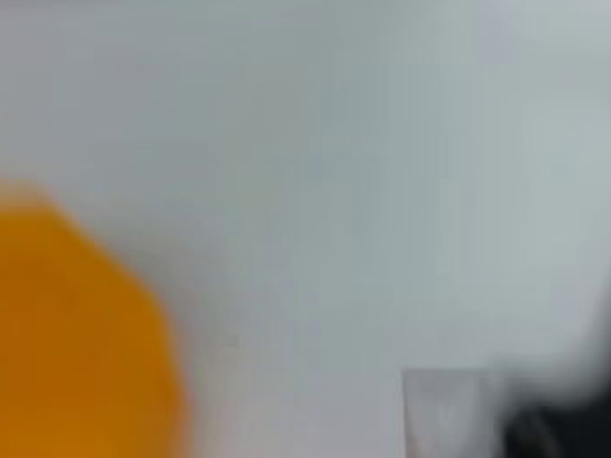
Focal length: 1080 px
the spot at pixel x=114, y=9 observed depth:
23 inches
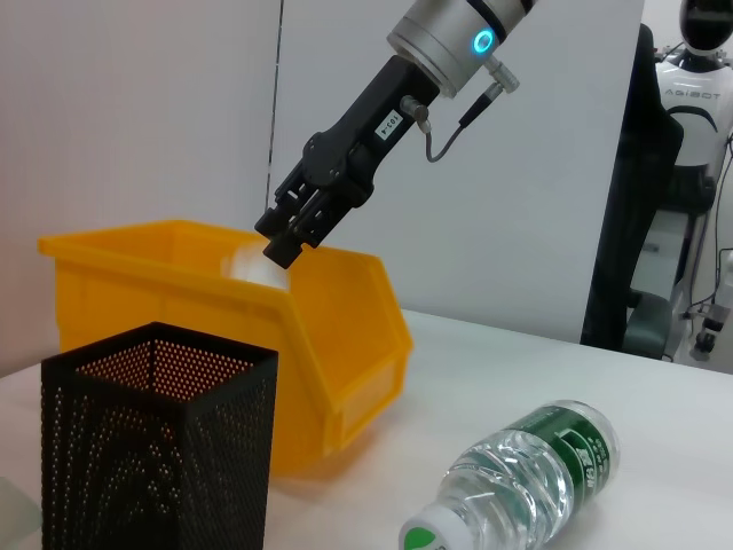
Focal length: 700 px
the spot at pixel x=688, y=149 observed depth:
84 inches
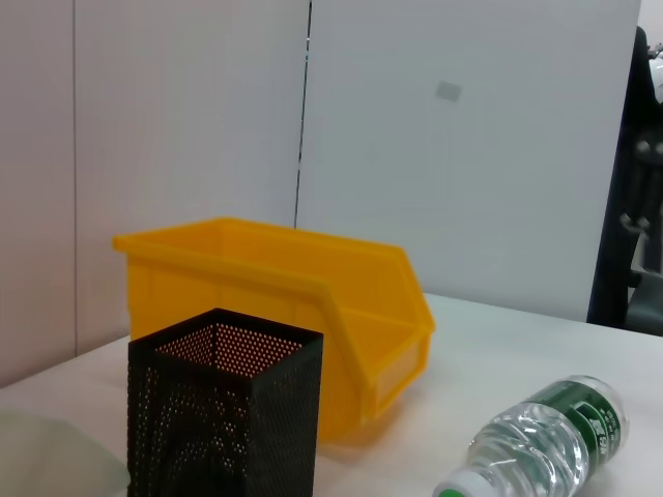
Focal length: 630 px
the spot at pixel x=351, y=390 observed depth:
16 inches
